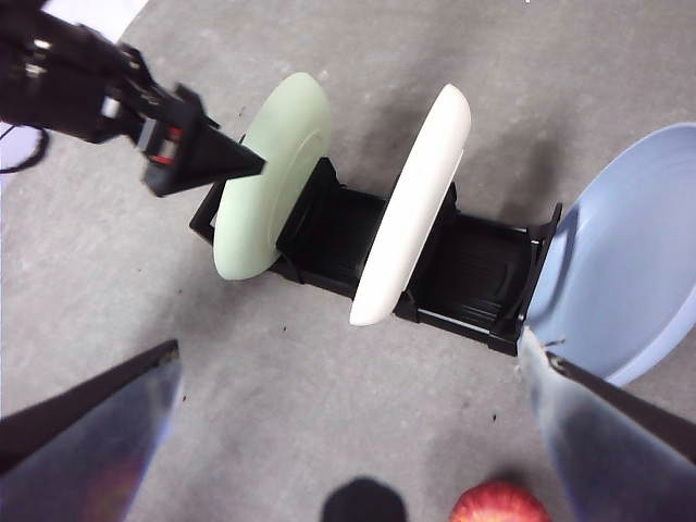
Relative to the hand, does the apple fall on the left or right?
Right.

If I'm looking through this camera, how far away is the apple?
About 5.4 cm.

